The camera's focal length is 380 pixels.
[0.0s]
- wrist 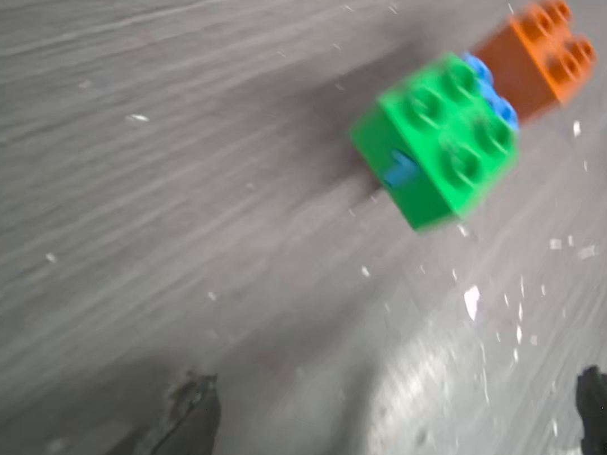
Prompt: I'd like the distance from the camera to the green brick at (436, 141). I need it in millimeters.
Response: 82 mm

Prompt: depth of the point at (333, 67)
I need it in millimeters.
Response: 145 mm

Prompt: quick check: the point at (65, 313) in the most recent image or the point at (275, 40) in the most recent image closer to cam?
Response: the point at (65, 313) in the most recent image

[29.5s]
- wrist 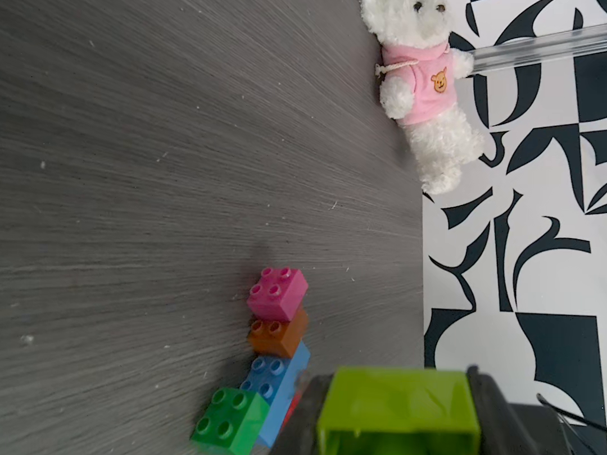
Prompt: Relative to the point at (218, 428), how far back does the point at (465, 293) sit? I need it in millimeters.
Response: 426 mm

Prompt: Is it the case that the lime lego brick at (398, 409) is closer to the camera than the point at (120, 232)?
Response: yes

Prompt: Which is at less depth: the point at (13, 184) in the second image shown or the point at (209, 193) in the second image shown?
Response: the point at (13, 184) in the second image shown

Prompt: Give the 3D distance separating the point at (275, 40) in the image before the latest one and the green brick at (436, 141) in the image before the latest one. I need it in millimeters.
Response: 84 mm

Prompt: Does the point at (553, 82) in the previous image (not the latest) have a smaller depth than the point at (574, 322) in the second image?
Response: yes

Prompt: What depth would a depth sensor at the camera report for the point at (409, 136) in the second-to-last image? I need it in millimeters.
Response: 81 mm

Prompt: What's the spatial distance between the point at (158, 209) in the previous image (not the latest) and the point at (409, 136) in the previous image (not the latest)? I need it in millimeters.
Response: 73 mm

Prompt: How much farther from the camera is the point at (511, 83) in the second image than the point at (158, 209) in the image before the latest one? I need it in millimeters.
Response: 546 mm

